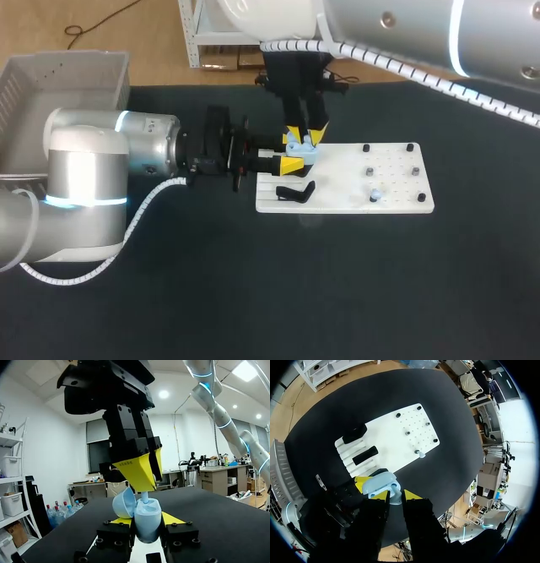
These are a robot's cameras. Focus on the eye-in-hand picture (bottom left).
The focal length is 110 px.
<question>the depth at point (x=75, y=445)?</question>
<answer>288.2 centimetres</answer>
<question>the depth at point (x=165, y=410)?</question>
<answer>282.4 centimetres</answer>
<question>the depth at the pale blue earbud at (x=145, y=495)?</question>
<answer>10.6 centimetres</answer>
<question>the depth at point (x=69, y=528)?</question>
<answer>27.9 centimetres</answer>
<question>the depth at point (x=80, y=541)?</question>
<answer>21.0 centimetres</answer>
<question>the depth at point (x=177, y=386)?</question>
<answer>175.8 centimetres</answer>
